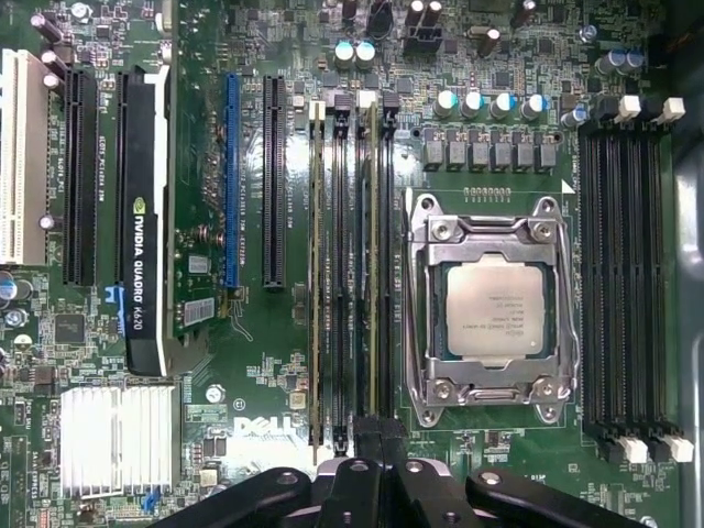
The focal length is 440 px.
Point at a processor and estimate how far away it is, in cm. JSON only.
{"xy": [493, 312], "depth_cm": 18.9}
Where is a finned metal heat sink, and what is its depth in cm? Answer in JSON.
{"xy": [114, 440], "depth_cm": 17.3}
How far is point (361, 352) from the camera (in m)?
0.19
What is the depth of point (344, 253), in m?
0.19
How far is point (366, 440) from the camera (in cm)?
13.3
